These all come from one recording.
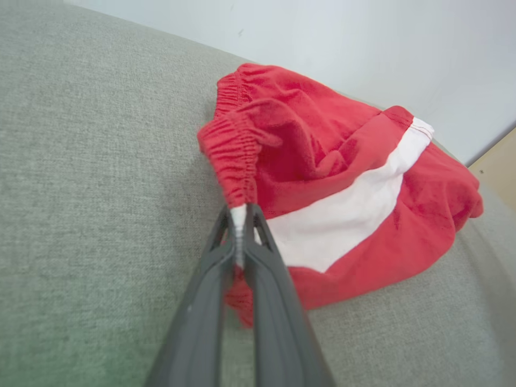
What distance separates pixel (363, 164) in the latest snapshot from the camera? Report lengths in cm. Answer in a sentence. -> The camera's distance to pixel (363, 164) in the latest snapshot comes out to 17.7 centimetres.
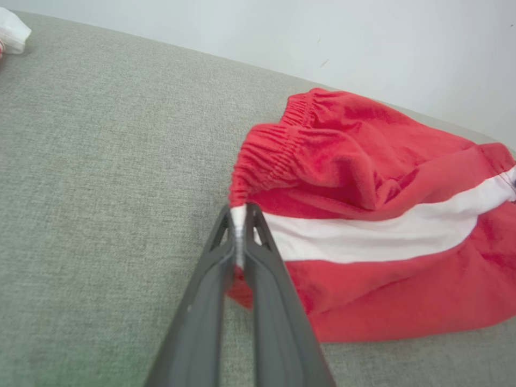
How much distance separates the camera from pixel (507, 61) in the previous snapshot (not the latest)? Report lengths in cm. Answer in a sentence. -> The camera's distance to pixel (507, 61) in the previous snapshot (not the latest) comes out to 78.5 centimetres.
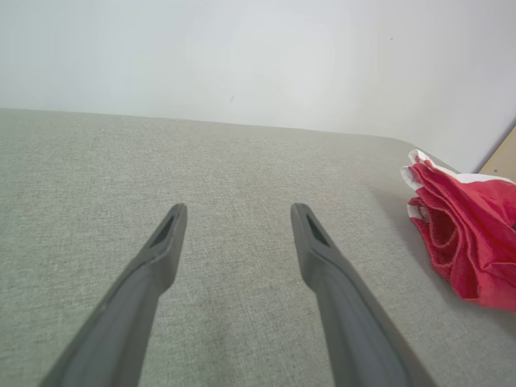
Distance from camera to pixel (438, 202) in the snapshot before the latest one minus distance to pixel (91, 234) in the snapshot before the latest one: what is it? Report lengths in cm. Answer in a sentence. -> Compared with pixel (91, 234) in the snapshot before the latest one, pixel (438, 202) in the snapshot before the latest one is farther from the lens by 8.8 centimetres.
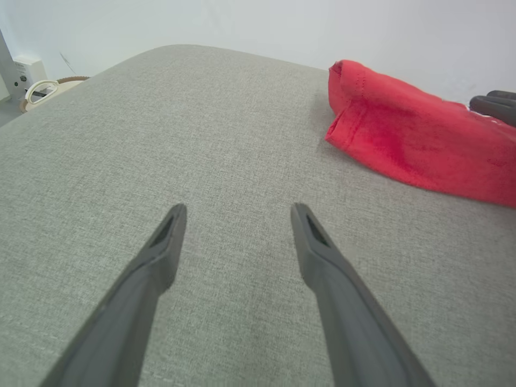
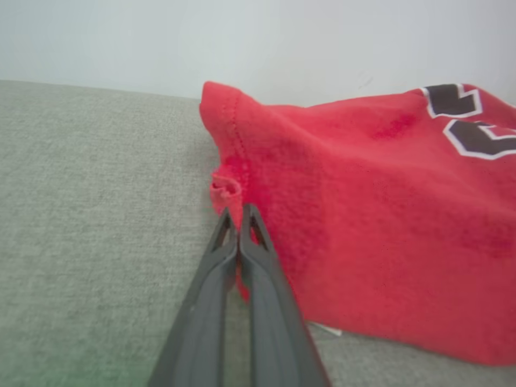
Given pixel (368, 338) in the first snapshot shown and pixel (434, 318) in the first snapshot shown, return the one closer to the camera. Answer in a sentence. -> Checking pixel (368, 338) in the first snapshot shown against pixel (434, 318) in the first snapshot shown, the one with less depth is pixel (368, 338) in the first snapshot shown.
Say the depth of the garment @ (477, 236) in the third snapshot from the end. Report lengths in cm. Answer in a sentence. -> The camera sees the garment @ (477, 236) in the third snapshot from the end at a depth of 22.9 centimetres.
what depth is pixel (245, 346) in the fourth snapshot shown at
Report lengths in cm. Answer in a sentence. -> The depth of pixel (245, 346) in the fourth snapshot shown is 13.7 centimetres.
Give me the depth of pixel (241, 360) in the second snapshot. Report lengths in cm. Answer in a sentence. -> The camera sees pixel (241, 360) in the second snapshot at a depth of 10.9 centimetres.
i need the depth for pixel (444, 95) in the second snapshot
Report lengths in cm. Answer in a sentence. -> By my estimate, pixel (444, 95) in the second snapshot is 66.2 centimetres from the camera.
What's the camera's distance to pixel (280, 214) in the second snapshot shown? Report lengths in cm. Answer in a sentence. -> Measured from the camera, pixel (280, 214) in the second snapshot shown is 14.5 centimetres away.
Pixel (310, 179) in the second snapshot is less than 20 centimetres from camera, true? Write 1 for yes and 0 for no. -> 1
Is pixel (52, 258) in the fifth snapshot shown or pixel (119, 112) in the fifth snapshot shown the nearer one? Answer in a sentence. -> Comparing pixel (52, 258) in the fifth snapshot shown with pixel (119, 112) in the fifth snapshot shown, the nearer to the camera is pixel (52, 258) in the fifth snapshot shown.
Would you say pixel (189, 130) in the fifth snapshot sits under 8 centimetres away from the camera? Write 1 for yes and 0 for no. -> 0
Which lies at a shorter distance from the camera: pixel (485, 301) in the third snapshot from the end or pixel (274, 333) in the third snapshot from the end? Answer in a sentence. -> Of pixel (485, 301) in the third snapshot from the end and pixel (274, 333) in the third snapshot from the end, nearest the camera position is pixel (274, 333) in the third snapshot from the end.
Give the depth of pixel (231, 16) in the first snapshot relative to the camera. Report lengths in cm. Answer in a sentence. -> The image puts pixel (231, 16) in the first snapshot at a depth of 47.4 centimetres.
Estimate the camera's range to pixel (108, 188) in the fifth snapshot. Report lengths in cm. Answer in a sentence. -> The estimated depth of pixel (108, 188) in the fifth snapshot from the camera is 11.3 centimetres.
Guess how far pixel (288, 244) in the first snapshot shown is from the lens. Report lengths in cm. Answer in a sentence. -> Pixel (288, 244) in the first snapshot shown appears at a camera distance of 13.7 centimetres.
